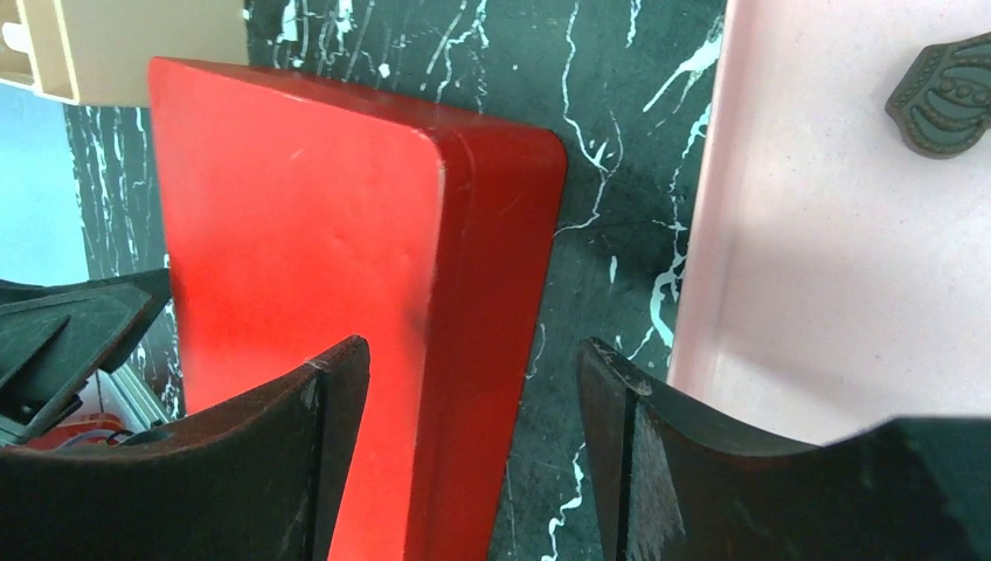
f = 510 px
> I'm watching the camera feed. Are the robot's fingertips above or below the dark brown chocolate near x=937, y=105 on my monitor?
In the image, the robot's fingertips are below the dark brown chocolate near x=937, y=105.
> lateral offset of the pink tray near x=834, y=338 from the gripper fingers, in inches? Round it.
4 in right to line up with the pink tray near x=834, y=338.
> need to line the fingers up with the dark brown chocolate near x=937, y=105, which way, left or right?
Confirmed: right.
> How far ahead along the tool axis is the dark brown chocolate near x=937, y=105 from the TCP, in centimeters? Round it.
I'd say 2 cm.
